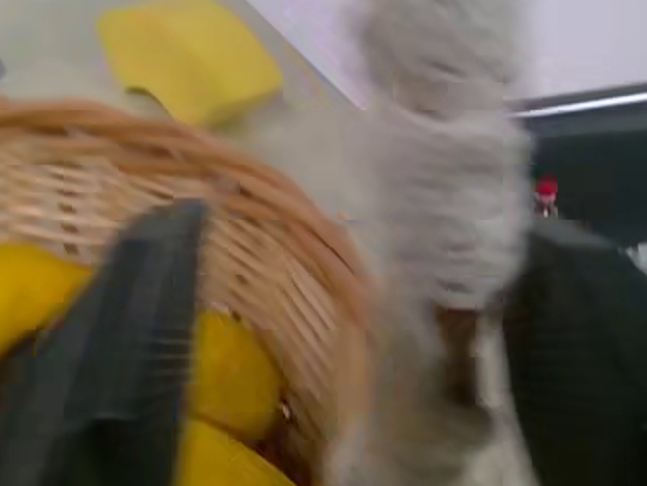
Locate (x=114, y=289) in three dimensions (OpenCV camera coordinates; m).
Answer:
(-0.023, 0.005, 0.075)

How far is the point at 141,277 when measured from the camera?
0.077 m

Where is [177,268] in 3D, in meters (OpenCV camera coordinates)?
(-0.017, 0.003, 0.080)

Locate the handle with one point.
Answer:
(428, 212)

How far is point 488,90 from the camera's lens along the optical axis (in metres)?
0.071

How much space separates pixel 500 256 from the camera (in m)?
0.078

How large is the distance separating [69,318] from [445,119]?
0.045 metres

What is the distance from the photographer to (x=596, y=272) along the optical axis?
0.076m

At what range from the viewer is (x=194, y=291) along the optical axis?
0.084m

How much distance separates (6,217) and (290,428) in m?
0.113

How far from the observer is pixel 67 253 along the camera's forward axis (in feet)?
0.710

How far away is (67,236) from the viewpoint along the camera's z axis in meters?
0.216

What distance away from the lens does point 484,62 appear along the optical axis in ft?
0.230
